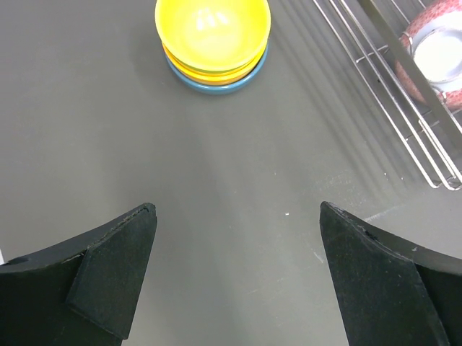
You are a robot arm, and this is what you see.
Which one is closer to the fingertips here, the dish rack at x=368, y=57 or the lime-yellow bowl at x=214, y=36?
The lime-yellow bowl

